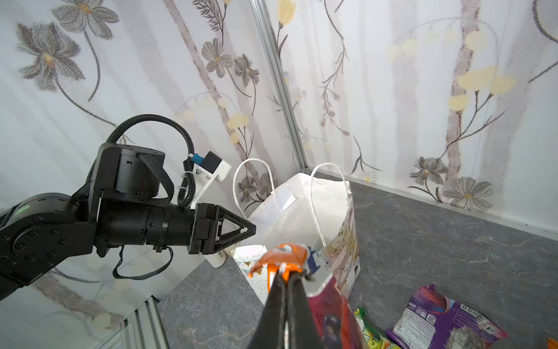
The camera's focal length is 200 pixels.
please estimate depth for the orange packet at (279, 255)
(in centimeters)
9.8
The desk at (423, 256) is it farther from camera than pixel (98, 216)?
Yep
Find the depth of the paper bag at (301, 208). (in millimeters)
459
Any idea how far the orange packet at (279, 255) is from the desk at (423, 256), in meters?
0.528
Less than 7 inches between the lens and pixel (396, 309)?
Nope
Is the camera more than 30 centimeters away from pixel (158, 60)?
Yep
